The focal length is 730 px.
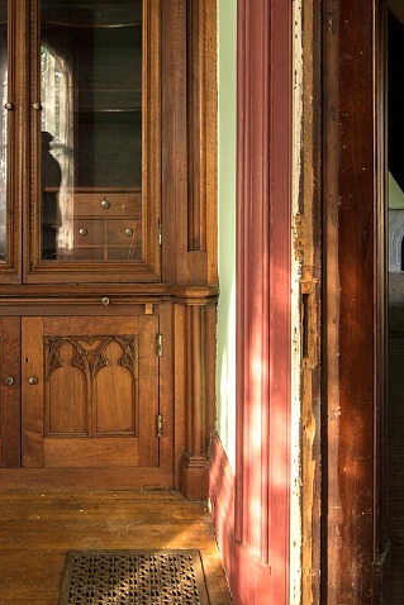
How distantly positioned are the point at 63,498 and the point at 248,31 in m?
1.78

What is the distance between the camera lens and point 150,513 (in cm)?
263

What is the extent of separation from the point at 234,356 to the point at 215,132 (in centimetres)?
87

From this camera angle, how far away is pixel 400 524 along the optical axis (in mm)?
2604

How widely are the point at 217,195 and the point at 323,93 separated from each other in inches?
36.8

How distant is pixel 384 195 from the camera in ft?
5.85

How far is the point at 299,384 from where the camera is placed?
5.87 feet

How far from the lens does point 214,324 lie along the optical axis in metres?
2.68

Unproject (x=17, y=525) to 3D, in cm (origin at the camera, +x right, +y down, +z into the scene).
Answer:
(-60, 71, 251)

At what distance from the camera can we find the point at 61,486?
281 cm

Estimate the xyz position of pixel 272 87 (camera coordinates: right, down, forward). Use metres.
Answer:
(0.17, -0.52, 1.72)

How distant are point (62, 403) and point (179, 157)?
1.01 metres

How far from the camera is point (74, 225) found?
106 inches

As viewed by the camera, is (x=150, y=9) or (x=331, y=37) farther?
(x=150, y=9)

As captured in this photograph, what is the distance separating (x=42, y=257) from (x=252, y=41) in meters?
1.28

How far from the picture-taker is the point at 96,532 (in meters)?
2.48

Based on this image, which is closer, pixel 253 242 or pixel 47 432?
pixel 253 242

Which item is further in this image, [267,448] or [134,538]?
[134,538]

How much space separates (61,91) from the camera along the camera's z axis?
263 centimetres

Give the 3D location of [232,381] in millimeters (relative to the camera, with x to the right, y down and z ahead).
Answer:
(91, 228, 2280)

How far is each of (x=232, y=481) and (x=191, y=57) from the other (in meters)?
1.44

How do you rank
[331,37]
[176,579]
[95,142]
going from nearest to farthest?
[331,37] < [176,579] < [95,142]

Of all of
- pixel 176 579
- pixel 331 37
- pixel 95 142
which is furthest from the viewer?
pixel 95 142
